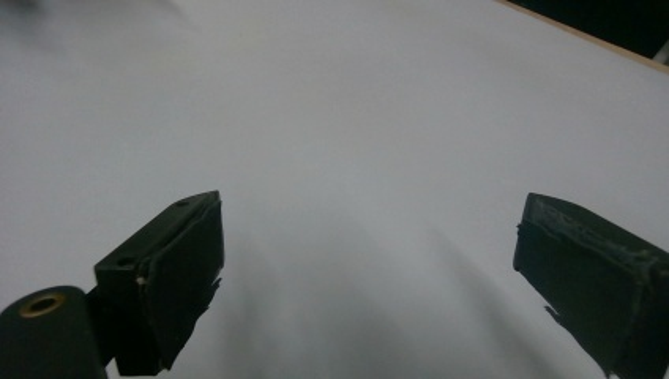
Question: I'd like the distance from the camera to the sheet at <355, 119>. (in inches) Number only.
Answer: 8.5

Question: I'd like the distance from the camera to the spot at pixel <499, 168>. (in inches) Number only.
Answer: 7.8

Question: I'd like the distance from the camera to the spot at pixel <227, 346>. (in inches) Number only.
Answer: 4.5

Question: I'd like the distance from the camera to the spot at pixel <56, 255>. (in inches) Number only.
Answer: 5.2

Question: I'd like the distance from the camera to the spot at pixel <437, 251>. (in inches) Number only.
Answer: 6.0

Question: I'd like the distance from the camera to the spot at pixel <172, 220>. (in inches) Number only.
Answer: 3.0

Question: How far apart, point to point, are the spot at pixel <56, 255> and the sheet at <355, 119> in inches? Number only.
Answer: 6.4

